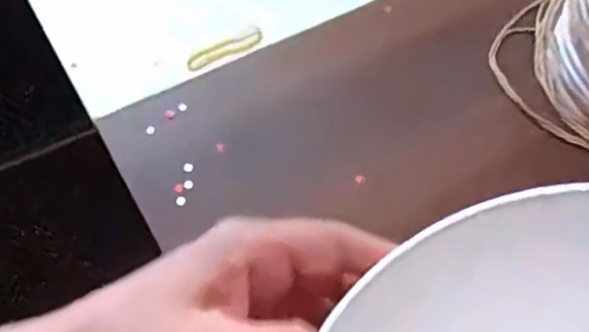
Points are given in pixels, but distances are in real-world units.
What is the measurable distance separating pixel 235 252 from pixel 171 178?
0.162m

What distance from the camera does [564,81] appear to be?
16.36 inches

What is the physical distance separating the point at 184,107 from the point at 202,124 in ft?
0.057

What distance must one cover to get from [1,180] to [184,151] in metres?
0.100

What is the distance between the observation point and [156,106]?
399mm

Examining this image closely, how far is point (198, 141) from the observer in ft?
1.277

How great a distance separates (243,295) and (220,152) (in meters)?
0.179

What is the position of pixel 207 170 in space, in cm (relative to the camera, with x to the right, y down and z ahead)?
(-5.1, 0.2, 38.0)

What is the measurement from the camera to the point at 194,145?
1.270ft

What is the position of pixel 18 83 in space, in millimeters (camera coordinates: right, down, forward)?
(-149, -45, 349)

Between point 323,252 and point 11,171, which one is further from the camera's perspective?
point 11,171

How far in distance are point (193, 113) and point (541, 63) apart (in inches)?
9.07

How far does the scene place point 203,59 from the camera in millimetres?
419

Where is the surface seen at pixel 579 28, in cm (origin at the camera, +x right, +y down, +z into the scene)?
(17.1, -8.3, 39.3)

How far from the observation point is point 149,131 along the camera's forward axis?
39.0 cm

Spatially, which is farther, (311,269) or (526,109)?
(526,109)

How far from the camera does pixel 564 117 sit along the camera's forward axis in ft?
1.352

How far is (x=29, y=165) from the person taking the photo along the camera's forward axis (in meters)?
0.359

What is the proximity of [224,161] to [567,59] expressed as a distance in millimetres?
224

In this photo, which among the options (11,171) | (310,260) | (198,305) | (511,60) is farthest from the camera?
(511,60)

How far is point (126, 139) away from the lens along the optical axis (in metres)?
0.384

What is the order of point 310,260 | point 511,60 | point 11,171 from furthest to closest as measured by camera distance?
1. point 511,60
2. point 11,171
3. point 310,260

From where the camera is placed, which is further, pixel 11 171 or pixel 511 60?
pixel 511 60
